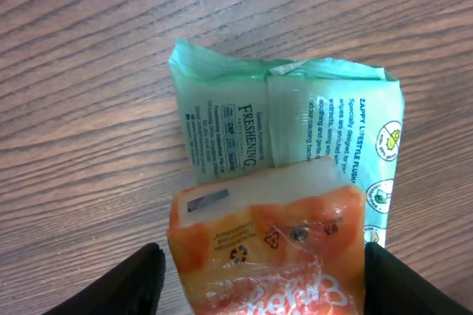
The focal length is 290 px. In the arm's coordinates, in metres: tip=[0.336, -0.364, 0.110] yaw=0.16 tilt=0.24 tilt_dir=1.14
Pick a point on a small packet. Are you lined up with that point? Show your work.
Small packet: pixel (265, 235)
Where the gripper would land: (254, 259)
Offset right in the image ≈ 0.001 m
Offset up in the image ≈ 0.019 m
Image right, in the arm's axes = (cos(yaw), sin(yaw)) = (cos(0.16), sin(0.16)) = (0.987, 0.159)
Image up, in the arm's axes = (-sin(yaw), cos(yaw)) = (-0.159, 0.987)
Move = offset right × image right + offset up × image up = 0.001 × (0.987, 0.159) + 0.019 × (-0.159, 0.987) = (-0.002, 0.019) m
New position = tip + move = (0.336, -0.364) + (-0.002, 0.019) = (0.334, -0.345) m
Length of the move = √((-0.002)² + 0.019²) = 0.019 m
Lined up (within 0.02 m)? 0.019 < 0.02, so yes
